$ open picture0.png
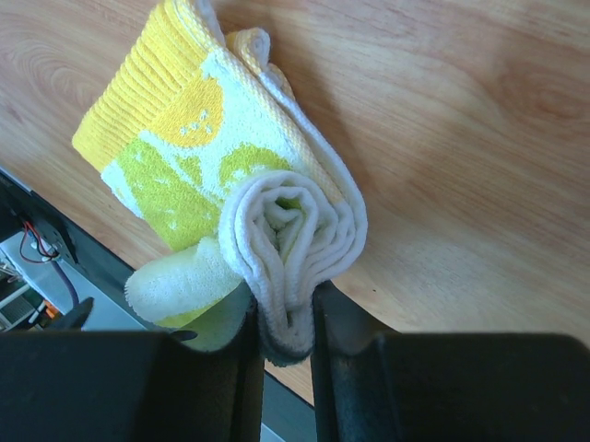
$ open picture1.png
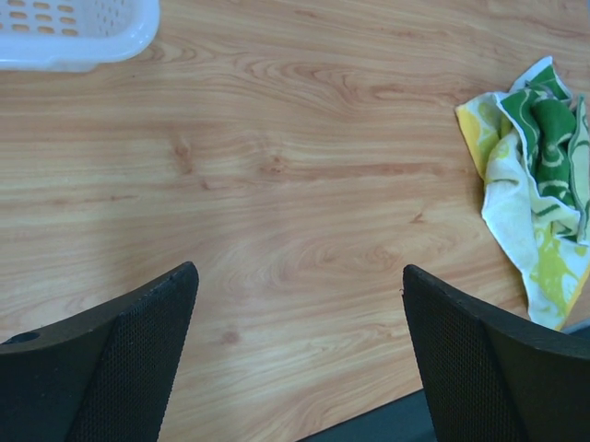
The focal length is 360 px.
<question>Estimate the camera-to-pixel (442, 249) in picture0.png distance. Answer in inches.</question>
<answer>4.6 inches</answer>
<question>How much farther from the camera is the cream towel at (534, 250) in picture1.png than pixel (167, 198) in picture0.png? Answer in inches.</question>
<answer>13.3 inches</answer>
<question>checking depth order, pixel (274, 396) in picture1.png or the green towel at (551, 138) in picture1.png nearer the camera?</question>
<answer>pixel (274, 396) in picture1.png</answer>
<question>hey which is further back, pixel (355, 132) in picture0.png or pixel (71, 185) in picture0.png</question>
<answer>pixel (71, 185) in picture0.png</answer>
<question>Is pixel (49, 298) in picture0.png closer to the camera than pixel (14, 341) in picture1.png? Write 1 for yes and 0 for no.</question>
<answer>0</answer>
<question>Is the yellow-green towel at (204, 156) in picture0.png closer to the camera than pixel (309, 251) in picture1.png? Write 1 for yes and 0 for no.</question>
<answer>1</answer>
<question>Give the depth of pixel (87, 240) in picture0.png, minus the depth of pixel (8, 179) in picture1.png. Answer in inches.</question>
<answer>3.2 inches</answer>
